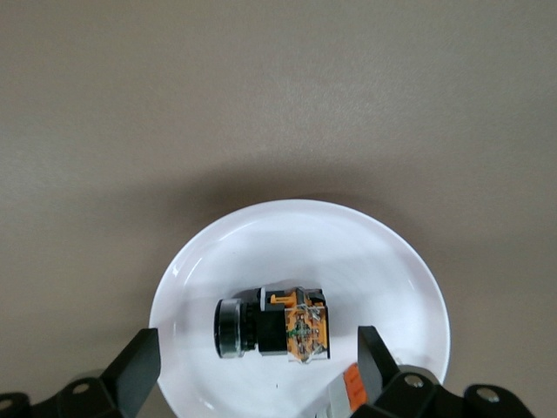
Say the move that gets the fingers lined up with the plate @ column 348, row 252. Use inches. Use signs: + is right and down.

+2.1, -1.1

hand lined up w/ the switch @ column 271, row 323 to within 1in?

yes

